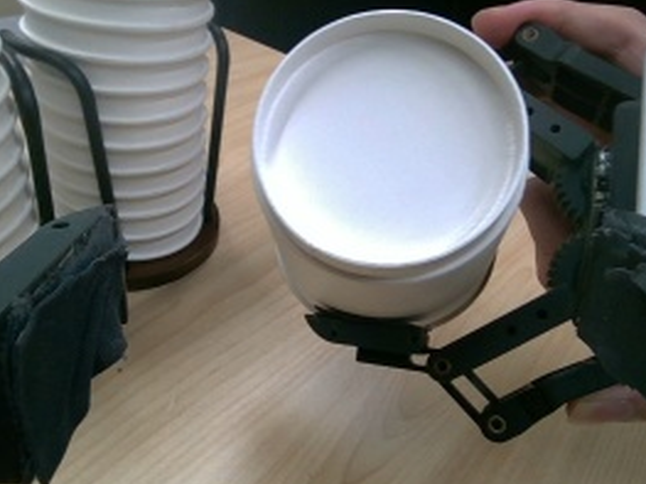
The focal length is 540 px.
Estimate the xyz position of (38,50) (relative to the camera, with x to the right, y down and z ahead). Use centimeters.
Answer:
(-12.0, -8.1, 21.5)

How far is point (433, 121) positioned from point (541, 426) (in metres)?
0.199

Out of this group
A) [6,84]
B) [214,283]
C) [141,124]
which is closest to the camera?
[6,84]

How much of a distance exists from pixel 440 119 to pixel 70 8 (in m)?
0.169

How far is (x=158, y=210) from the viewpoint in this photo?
279 mm

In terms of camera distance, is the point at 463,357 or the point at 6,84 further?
the point at 6,84

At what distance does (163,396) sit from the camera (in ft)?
0.807

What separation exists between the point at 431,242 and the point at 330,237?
2.2 centimetres

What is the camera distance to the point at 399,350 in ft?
0.567

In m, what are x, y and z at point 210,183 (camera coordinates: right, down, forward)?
(-0.067, -0.035, 0.314)

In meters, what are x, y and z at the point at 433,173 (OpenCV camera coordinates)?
(0.025, -0.016, 0.122)

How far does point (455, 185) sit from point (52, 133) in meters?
0.204

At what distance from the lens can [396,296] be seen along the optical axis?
0.132 m

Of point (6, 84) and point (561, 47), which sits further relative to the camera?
point (6, 84)

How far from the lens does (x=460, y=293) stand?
15.0 cm

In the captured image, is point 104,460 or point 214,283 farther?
point 214,283

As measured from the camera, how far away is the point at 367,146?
0.124m

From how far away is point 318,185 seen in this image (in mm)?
123

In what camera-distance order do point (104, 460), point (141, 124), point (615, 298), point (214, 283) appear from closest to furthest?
point (615, 298), point (104, 460), point (141, 124), point (214, 283)

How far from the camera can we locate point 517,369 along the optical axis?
290 millimetres

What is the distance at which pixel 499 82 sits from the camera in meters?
0.121

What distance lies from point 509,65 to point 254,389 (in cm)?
17.9

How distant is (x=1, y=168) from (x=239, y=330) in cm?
13.8
